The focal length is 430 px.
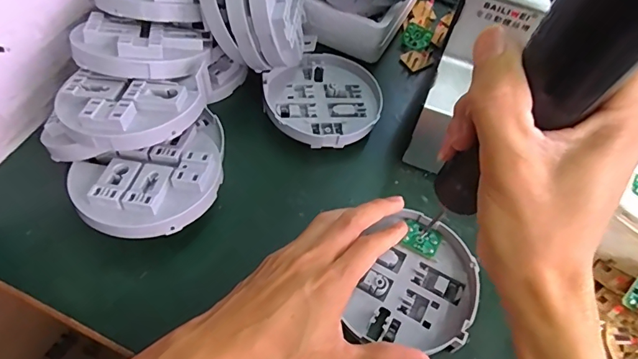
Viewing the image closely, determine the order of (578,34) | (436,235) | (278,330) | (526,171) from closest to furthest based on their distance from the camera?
(578,34)
(526,171)
(278,330)
(436,235)

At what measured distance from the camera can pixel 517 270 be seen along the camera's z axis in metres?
0.188

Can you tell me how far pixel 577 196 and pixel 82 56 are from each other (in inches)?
12.74

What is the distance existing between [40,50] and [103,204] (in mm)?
154

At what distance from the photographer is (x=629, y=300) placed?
0.310 metres

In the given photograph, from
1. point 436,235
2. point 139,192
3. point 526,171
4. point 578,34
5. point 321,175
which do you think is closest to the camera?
point 578,34

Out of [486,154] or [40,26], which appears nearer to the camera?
[486,154]

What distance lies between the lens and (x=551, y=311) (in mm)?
184

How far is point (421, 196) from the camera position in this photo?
36.2 cm

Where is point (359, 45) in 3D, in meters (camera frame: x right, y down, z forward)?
(0.039, -0.129, 0.416)

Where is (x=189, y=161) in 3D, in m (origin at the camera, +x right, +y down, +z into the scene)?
(-0.093, -0.013, 0.311)

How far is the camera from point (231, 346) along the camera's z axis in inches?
10.01

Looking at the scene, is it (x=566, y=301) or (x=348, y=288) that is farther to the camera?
(x=348, y=288)

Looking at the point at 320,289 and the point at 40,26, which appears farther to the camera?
the point at 40,26

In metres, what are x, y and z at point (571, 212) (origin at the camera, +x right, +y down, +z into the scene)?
(0.100, 0.013, 0.172)

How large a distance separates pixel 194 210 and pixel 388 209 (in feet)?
0.458

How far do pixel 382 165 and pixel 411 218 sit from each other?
6.8cm

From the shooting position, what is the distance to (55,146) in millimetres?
320

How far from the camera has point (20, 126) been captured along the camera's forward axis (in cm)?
35.2

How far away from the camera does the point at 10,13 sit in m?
0.311

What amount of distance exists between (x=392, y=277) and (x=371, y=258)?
0.030 meters

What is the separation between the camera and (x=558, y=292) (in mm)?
183
